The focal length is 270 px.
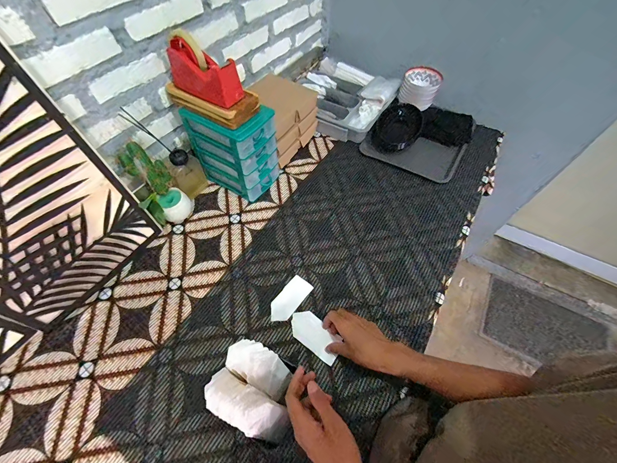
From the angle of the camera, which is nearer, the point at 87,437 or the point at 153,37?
the point at 87,437

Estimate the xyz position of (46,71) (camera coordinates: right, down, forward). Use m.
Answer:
(-0.423, -0.259, 0.439)

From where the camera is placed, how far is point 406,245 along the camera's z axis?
0.677 meters

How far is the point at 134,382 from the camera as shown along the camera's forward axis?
510 millimetres

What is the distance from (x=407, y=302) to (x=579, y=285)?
1.378 metres

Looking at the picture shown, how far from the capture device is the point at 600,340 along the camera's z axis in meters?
1.270

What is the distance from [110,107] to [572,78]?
4.193 ft

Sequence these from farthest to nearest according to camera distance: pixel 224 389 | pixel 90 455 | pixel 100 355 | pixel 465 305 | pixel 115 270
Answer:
pixel 465 305 > pixel 115 270 > pixel 100 355 > pixel 90 455 > pixel 224 389

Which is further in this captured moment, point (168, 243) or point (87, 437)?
point (168, 243)

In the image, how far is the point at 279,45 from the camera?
0.883 m

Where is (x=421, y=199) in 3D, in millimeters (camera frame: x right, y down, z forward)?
(311, -88, 748)

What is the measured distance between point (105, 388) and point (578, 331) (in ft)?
6.111

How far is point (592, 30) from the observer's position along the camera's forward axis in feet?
2.083

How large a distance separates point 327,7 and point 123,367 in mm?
1220

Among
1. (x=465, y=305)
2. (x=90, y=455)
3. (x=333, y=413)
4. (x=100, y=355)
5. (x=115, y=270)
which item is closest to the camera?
(x=333, y=413)

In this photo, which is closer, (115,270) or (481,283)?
(115,270)

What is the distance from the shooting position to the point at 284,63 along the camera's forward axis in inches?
37.21

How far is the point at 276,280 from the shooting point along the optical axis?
624mm

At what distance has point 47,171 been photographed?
0.466 meters

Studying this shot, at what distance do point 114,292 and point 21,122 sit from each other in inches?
14.04

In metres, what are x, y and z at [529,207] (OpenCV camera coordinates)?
(1.075, -0.115, 1.319)

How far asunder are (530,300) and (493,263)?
0.801ft

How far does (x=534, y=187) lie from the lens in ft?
3.733
